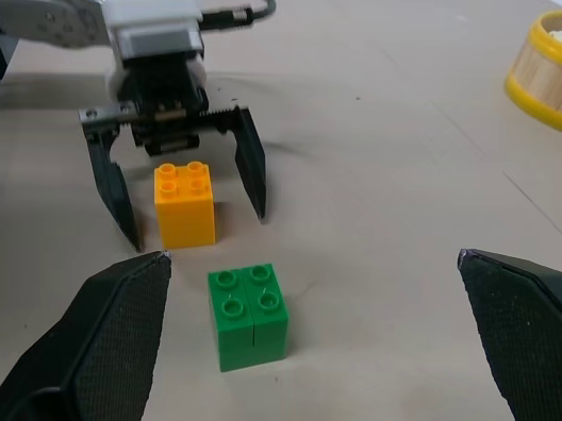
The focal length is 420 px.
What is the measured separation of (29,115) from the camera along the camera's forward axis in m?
0.321

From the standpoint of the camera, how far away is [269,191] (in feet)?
0.908

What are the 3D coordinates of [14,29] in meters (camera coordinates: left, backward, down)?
(0.171, -0.269, -0.117)

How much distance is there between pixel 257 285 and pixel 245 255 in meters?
0.053

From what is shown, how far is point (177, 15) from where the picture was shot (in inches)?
8.20

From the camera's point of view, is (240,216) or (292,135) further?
(292,135)

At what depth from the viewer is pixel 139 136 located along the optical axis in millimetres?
258

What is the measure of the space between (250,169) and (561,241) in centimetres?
20.3

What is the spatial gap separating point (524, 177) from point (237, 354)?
10.28 inches

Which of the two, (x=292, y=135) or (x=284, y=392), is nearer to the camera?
(x=284, y=392)

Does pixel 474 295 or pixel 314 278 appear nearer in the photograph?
pixel 474 295

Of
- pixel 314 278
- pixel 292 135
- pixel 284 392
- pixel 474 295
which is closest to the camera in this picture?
pixel 474 295

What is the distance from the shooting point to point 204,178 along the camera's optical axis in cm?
22.7

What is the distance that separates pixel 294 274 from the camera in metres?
0.229

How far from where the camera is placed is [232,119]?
26.3 centimetres

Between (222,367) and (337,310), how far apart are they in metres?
0.065

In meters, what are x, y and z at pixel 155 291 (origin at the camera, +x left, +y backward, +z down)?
(0.027, -0.089, 0.017)

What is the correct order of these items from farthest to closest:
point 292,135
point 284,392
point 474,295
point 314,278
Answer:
point 292,135, point 314,278, point 284,392, point 474,295

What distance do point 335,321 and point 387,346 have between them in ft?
0.089

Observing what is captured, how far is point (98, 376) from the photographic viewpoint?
0.062 m

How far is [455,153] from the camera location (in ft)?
1.099

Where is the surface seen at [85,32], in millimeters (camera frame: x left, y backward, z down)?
(127, -273, -116)

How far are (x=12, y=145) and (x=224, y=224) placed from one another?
0.169 metres
